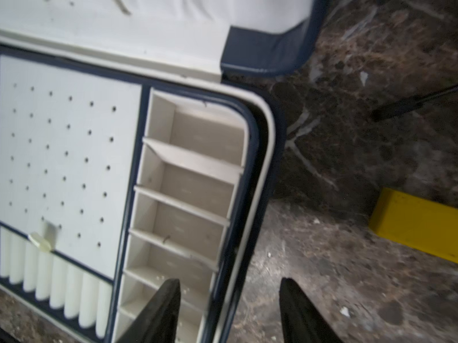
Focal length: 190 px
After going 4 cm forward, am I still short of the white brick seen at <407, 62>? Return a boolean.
No white brick in this image
